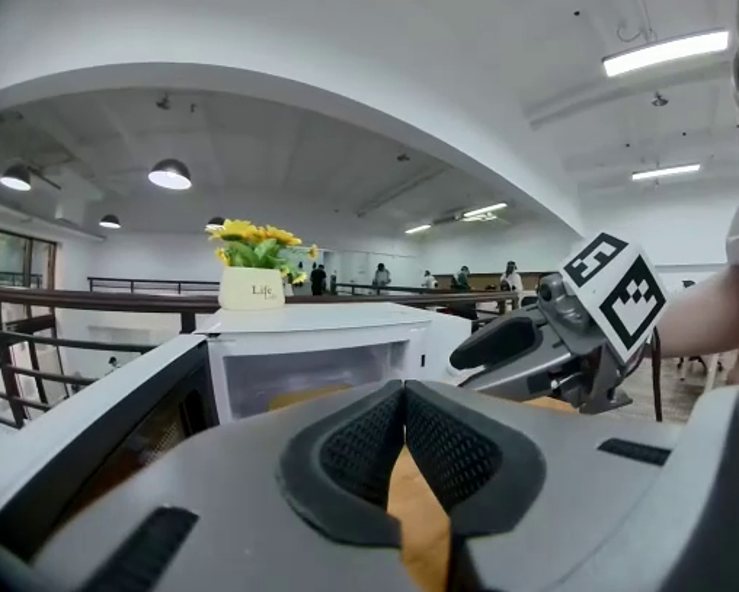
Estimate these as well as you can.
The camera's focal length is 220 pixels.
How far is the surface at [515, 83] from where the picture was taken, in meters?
1.50 m
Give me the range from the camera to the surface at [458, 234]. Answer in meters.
5.07 m
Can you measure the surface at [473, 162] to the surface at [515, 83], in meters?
1.53 m
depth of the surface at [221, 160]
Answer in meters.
2.98 m
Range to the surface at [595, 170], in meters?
2.32 m
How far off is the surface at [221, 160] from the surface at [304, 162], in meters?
1.42 m
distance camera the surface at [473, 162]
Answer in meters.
1.52 m
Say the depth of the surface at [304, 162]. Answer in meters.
3.23 m
